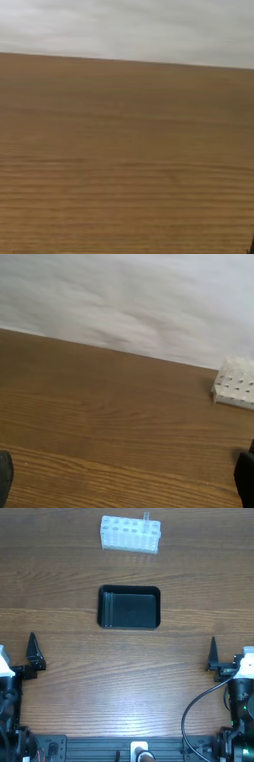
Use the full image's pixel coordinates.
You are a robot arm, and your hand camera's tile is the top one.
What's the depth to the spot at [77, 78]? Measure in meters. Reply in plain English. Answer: About 0.574 metres.
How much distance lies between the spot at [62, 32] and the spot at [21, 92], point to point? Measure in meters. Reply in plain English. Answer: Close to 0.144 metres.
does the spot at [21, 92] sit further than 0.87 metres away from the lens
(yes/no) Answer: No
